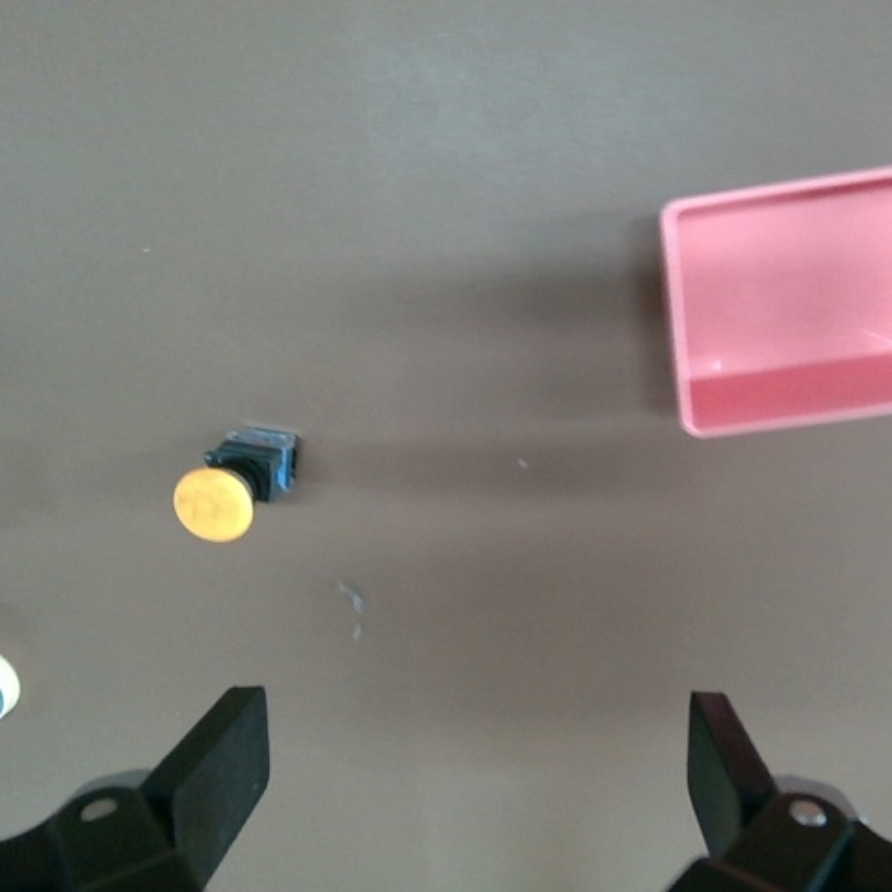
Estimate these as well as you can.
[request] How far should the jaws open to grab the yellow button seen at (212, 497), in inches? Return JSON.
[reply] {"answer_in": 1.5}
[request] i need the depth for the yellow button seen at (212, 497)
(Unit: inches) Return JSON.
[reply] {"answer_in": 13.8}
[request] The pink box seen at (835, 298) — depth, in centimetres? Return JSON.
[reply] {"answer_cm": 38.9}
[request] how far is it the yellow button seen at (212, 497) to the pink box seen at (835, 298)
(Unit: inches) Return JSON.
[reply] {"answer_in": 13.4}
